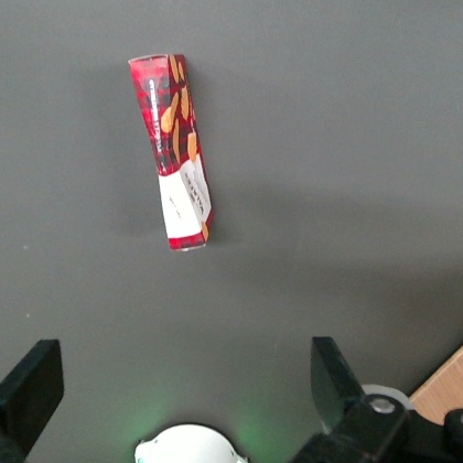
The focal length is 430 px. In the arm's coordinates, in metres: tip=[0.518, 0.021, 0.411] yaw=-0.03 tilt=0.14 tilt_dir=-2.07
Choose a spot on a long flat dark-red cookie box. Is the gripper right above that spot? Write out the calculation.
Long flat dark-red cookie box: at (175, 151)
Where the gripper would land: (222, 156)
Offset right in the image: about -0.049 m
Offset up in the image: about 0.020 m
Image right, in the arm's axes = (cos(yaw), sin(yaw)) = (cos(-0.03), sin(-0.03)) = (1.000, -0.030)
Image up, in the arm's axes = (-sin(yaw), cos(yaw)) = (0.030, 1.000)
Move = offset right * image right + offset up * image up = -0.049 * (1.000, -0.030) + 0.020 * (0.030, 1.000) = (-0.048, 0.021) m
Target = tip + move = (0.518, 0.021) + (-0.048, 0.021) = (0.470, 0.042) m
Distance to move = sqrt((-0.048)^2 + 0.021^2) = 0.052 m
Lined up (within 0.02 m)? 0.052 >= 0.02, so no
